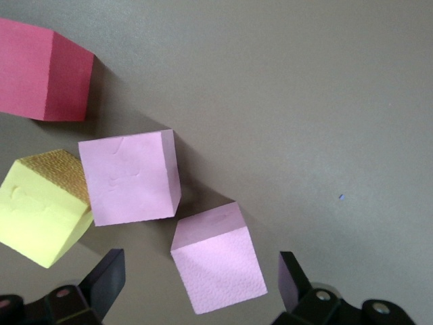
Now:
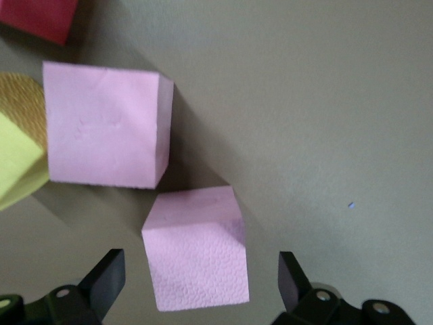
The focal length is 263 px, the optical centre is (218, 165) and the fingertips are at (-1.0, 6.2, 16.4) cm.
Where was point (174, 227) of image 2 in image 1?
[195, 244]
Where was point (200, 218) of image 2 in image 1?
[214, 232]
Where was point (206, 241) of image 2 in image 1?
[221, 250]
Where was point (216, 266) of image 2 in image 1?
[234, 268]
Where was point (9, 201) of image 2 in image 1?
[67, 248]
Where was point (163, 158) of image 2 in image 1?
[176, 192]
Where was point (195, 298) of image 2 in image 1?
[223, 298]
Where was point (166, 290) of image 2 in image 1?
[199, 296]
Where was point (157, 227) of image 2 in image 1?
[182, 246]
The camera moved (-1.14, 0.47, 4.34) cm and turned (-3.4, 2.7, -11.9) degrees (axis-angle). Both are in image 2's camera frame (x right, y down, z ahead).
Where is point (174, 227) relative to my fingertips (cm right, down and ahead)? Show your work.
Same point in image 1: (195, 244)
Lens distortion: small
Corrected for the turn = (195, 244) rotated by (3.4, -2.7, 11.9) degrees = (169, 220)
Disparity in y = 220 - 227 = -7 px, too small to triangulate
Depth: about 15.0 cm
Right of the camera = (x - centre x) * depth / focal length = (174 - 218) * 15.0 / 263 = -2.5 cm
Down from the camera = (y - centre y) * depth / focal length = (227 - 165) * 15.0 / 263 = 3.5 cm
From the fingertips = (right, down, depth) - fingertips = (-2.5, 3.5, 15.0) - (-1.0, 6.2, 16.4) = (-1.5, -2.7, -1.4) cm
If I closed now, would that point be between the fingertips? no
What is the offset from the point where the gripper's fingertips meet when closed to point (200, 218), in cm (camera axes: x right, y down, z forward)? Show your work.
Same point in image 1: (214, 232)
Lens distortion: small, but the point shifts too little to triangulate reliably
Depth: about 15.7 cm
Right of the camera = (x - centre x) * depth / focal length = (200 - 218) * 15.7 / 263 = -1.1 cm
Down from the camera = (y - centre y) * depth / focal length = (218 - 165) * 15.7 / 263 = 3.2 cm
From the fingertips = (right, down, depth) - fingertips = (-1.1, 3.2, 15.7) - (-1.0, 6.2, 16.4) = (-0.1, -3.0, -0.7) cm
If I closed now, would that point be between the fingertips? no
